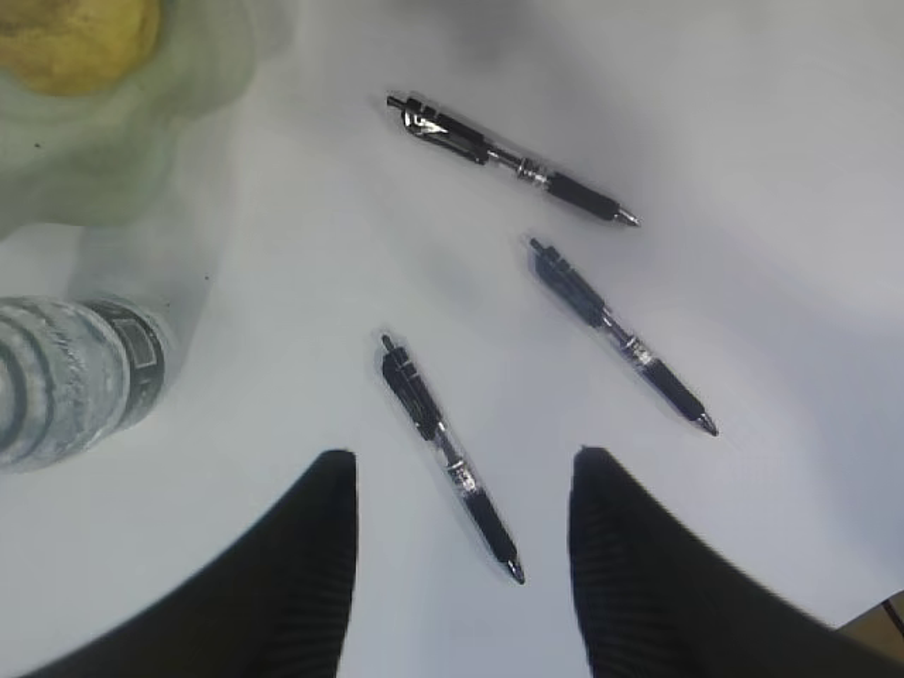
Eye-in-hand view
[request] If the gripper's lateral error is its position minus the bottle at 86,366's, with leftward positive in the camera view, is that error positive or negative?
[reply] negative
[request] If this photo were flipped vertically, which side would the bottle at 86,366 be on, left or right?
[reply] left
